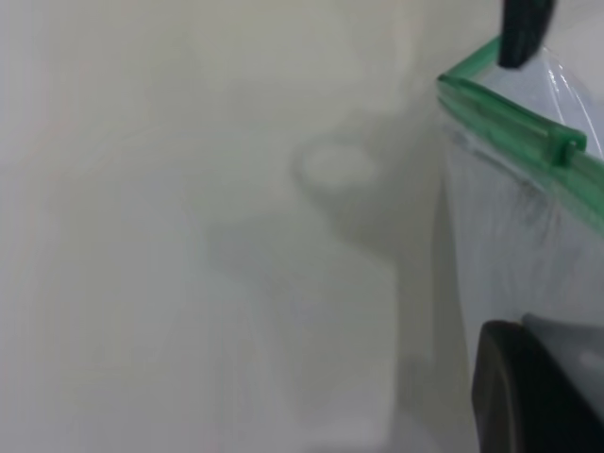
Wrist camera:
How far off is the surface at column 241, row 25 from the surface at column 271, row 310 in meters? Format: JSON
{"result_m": 0.199}
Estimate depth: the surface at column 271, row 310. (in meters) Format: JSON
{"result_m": 0.316}
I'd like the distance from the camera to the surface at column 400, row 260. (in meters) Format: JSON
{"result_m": 0.318}
